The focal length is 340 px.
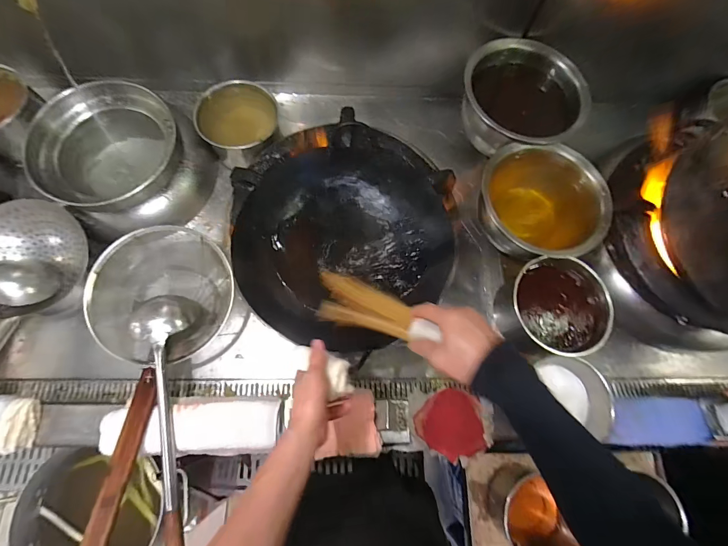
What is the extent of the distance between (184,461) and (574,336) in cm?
98.1

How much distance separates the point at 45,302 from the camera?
741 mm

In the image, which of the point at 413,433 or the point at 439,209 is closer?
the point at 413,433

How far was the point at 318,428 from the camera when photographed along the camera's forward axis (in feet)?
1.577

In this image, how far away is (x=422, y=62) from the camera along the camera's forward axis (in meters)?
1.082

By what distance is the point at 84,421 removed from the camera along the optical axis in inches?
27.00

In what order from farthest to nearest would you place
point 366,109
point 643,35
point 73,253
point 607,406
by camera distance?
point 643,35 → point 366,109 → point 73,253 → point 607,406

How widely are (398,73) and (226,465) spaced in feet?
4.198

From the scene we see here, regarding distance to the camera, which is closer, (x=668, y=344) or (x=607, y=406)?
(x=607, y=406)

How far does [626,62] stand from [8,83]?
1.820 meters

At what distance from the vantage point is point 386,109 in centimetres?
101.9

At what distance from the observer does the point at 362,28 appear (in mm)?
1039

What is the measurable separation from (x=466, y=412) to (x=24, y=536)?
96.8 cm

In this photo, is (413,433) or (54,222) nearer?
(413,433)

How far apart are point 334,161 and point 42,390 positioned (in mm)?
796

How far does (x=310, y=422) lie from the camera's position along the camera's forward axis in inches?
18.39

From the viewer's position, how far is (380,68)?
1104 millimetres

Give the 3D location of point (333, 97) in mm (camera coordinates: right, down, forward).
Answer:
(-87, -506, 994)

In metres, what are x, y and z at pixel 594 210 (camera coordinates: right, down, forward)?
(0.474, -0.128, 0.708)

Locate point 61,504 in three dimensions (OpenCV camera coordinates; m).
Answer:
(-0.696, 0.532, 0.792)

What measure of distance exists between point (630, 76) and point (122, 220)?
161.2 cm

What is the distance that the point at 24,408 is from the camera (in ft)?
2.094

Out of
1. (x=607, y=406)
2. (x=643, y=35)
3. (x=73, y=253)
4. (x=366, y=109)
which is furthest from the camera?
(x=643, y=35)
